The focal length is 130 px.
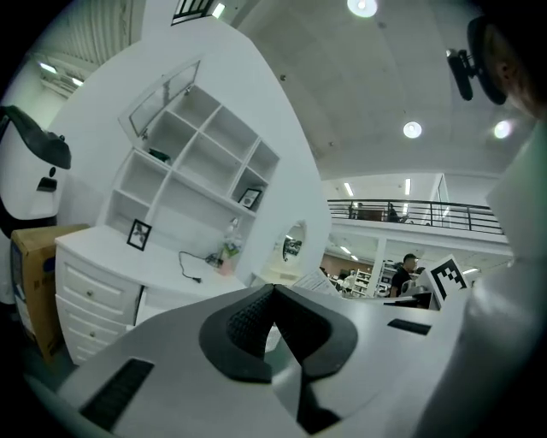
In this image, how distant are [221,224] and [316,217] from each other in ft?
5.031

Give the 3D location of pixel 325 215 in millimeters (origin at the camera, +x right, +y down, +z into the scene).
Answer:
(978, -94, 2296)

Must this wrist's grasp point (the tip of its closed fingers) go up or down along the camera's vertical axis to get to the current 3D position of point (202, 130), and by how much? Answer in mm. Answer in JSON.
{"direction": "up", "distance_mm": 685}

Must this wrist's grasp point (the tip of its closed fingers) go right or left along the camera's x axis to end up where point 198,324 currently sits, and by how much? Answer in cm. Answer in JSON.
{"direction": "left", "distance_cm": 4.5}

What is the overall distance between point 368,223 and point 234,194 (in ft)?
13.091

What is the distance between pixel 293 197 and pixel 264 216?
523 millimetres

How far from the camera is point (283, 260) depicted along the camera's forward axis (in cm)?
159.9

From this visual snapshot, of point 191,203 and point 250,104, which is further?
point 250,104

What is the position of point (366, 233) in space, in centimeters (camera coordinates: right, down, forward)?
(284.1, 39.2, 341.0)

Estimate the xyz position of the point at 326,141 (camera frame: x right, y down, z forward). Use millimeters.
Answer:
(2096, -3082, 4392)

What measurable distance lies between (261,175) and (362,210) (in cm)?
408.6

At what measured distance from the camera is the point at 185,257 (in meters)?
0.824

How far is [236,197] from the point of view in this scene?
112.7 centimetres

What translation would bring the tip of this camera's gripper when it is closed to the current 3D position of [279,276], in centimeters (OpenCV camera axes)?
(8.0, 61.3, 133.8)

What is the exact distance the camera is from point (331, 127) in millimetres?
3814

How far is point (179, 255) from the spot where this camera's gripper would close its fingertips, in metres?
0.993

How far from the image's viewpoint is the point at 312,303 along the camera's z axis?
73 mm

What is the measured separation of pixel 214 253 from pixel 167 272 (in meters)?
0.512

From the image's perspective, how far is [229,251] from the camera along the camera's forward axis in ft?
2.747

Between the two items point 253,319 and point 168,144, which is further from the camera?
point 168,144

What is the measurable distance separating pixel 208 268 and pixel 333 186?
19.856 ft

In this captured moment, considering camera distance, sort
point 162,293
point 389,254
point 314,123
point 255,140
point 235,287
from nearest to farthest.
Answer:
point 162,293
point 235,287
point 255,140
point 389,254
point 314,123

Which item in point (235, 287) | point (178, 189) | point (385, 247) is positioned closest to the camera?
point (235, 287)

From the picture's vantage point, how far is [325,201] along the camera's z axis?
2.260 meters

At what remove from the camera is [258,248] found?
1.389 meters

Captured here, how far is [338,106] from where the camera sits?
3.073 metres
